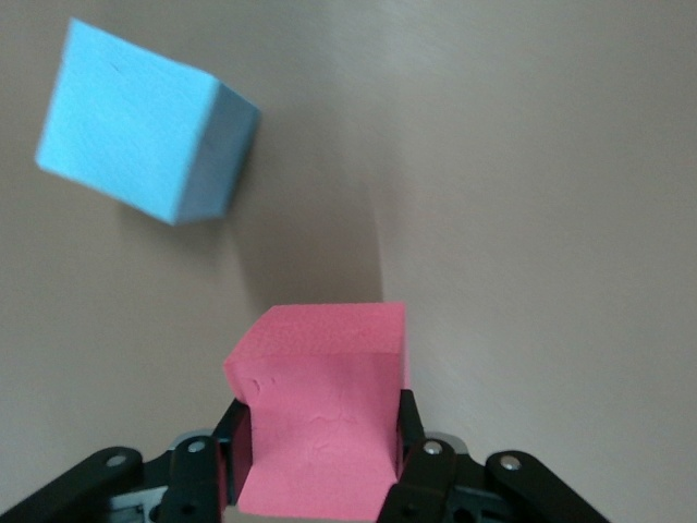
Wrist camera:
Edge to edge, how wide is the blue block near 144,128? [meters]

0.057 meters

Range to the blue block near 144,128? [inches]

6.4 inches

